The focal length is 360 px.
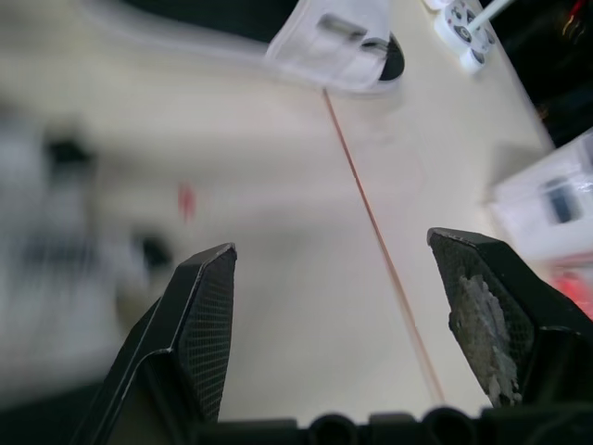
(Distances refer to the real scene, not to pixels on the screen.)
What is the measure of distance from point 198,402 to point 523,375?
5.9 cm

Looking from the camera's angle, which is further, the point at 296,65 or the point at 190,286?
the point at 296,65

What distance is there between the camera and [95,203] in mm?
165

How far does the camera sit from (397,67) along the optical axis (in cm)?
34.0

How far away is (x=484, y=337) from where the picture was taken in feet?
0.243

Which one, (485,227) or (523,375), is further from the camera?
(485,227)

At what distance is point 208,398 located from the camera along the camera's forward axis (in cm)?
7.1

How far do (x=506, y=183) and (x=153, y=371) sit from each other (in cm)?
38.1

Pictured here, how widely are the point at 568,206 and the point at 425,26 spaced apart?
10.12 inches

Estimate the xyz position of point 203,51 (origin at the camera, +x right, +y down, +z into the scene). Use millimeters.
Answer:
(-60, -108, 225)

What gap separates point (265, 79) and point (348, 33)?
0.067m

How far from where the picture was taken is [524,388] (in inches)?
2.49

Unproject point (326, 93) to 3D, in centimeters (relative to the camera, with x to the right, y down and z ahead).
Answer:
(2.2, -10.2, 28.3)

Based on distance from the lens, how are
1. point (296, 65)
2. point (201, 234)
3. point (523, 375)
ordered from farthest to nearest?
point (296, 65) → point (201, 234) → point (523, 375)

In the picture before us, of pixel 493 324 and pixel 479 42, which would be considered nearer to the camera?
pixel 493 324

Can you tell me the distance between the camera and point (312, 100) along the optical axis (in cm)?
27.2

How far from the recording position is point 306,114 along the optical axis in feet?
0.867

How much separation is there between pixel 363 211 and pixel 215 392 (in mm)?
213

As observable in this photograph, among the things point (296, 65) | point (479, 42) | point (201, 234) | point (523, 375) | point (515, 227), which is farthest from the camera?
point (479, 42)

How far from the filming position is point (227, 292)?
0.095 meters

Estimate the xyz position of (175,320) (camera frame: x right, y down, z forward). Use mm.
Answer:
(-23, 18, 65)

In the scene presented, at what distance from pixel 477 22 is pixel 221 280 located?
475mm

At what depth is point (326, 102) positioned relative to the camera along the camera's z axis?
28.0cm
